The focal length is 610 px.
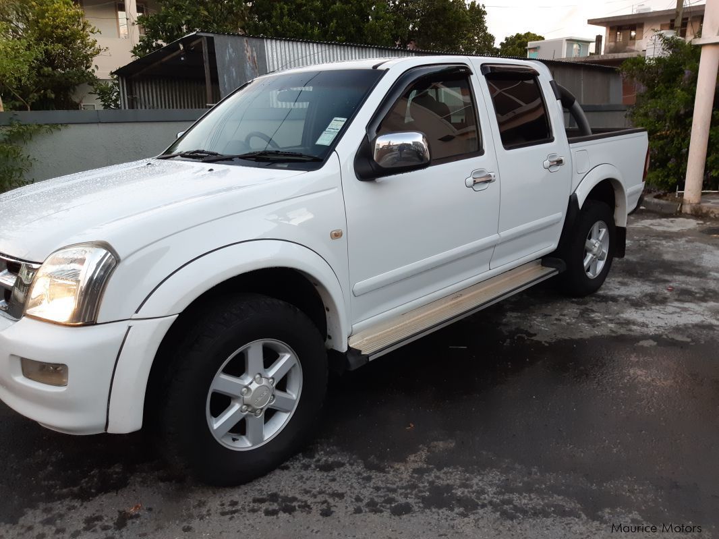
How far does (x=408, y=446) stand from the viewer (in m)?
3.02

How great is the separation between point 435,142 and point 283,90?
97 cm

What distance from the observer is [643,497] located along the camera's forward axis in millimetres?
2596

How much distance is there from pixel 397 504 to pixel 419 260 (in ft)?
4.13

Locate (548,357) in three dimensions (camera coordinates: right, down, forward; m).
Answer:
(1.25, 0.58, 4.04)

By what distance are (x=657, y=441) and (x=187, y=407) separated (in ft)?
7.40

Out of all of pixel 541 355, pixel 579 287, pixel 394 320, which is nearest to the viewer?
pixel 394 320

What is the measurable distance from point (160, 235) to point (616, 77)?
67.4ft

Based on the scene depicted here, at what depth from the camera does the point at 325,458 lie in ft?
9.64

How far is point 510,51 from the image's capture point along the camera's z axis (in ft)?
190

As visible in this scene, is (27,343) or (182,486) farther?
(182,486)

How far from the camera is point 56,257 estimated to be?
2.23m

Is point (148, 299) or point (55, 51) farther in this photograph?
point (55, 51)

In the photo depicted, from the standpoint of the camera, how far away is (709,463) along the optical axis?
9.30 feet

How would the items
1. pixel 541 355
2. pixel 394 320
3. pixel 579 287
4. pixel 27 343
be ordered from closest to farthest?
pixel 27 343 < pixel 394 320 < pixel 541 355 < pixel 579 287

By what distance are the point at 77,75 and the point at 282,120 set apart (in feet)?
79.2

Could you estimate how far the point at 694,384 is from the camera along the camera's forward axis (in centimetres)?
363

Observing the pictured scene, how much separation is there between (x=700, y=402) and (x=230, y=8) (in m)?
22.6

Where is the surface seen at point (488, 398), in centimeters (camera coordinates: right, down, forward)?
(74, 73, 350)

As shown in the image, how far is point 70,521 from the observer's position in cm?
252

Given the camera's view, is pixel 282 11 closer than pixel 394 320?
No

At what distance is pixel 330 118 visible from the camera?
3160mm

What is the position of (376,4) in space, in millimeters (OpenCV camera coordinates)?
(629, -10084, 23328)
